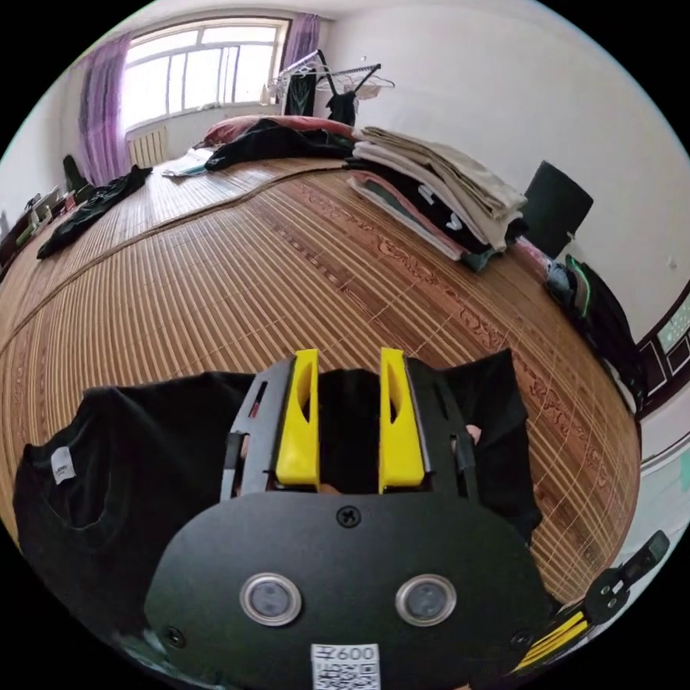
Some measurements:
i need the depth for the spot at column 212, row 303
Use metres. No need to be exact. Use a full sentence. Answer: The range from the camera to the spot at column 212, row 303 is 0.29 metres.
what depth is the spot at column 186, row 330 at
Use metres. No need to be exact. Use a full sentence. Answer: The depth at the spot at column 186, row 330 is 0.26 metres.
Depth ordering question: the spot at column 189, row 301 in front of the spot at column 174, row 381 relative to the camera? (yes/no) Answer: No.
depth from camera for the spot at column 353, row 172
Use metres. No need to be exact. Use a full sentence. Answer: From the look of it, the spot at column 353, row 172 is 0.46 metres from the camera.
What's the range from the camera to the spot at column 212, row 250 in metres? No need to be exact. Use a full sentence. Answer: From the lens, the spot at column 212, row 250 is about 0.35 metres away.
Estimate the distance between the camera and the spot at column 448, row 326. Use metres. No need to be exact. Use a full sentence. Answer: The spot at column 448, row 326 lies at roughly 0.31 metres from the camera.
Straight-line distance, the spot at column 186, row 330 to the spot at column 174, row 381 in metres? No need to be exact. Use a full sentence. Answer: Taking depth into account, the spot at column 186, row 330 and the spot at column 174, row 381 are 0.09 metres apart.
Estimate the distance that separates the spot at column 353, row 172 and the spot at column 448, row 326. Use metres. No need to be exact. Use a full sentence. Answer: In the real scene, the spot at column 353, row 172 and the spot at column 448, row 326 are separated by 0.46 metres, point to point.
